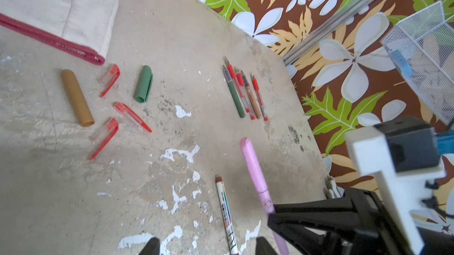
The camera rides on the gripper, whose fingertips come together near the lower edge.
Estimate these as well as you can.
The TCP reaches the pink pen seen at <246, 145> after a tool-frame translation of 4.0 cm to the right, 0.1 cm up and 10.7 cm forward.
